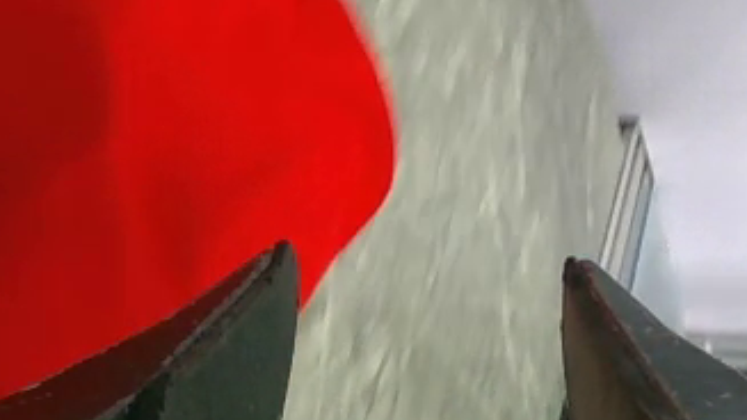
[request] does the gripper need to shift left to line up with the red cloth seen at 58,71
Yes or no?
[reply] Yes.
[request] Determine if the end effector, advanced 0.1m along its pointing direction, would still be short of the red cloth seen at 58,71. Yes or no?
[reply] No.
